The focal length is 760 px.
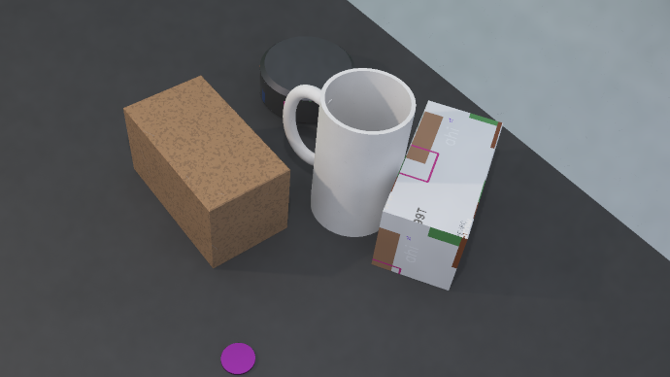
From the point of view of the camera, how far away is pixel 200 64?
708 millimetres

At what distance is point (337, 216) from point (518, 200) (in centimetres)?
16.1

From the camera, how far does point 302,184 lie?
624mm

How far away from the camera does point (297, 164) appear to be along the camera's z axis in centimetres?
63.7

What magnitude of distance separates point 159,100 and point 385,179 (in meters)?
0.181

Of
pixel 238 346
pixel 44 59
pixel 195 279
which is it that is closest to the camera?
pixel 238 346

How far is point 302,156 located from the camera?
605 mm

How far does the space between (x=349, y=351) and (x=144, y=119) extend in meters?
0.225

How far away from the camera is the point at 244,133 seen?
559 mm

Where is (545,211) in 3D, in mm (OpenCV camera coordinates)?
(174, 19, 627)

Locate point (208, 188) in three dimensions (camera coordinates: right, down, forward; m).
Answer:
(-0.088, 0.000, 0.522)

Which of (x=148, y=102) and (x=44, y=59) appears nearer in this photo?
(x=148, y=102)

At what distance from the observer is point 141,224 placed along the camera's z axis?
0.583 metres

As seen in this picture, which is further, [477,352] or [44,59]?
[44,59]

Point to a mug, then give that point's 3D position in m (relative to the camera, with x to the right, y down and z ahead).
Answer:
[351,154], at (0.012, -0.024, 0.523)

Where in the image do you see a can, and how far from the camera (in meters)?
(299, 69), 0.663 meters

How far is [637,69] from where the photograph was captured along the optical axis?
1.817 m

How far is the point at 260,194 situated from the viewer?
537 mm

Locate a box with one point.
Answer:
(208, 169)

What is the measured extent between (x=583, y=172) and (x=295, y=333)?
118.9cm
